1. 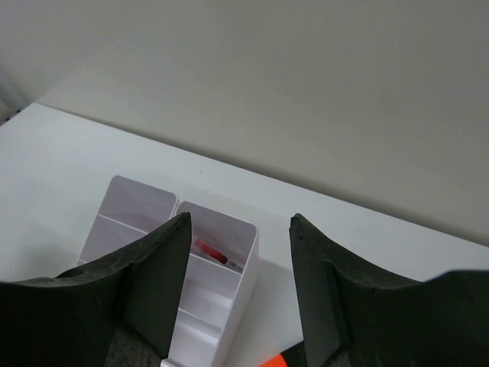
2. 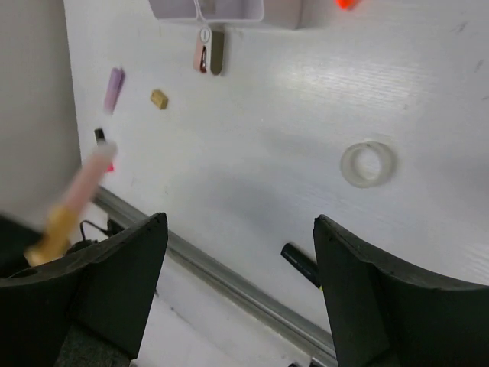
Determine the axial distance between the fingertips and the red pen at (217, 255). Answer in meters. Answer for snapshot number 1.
Approx. 0.083m
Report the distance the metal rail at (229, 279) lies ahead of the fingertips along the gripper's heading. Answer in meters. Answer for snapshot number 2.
Approx. 0.136m
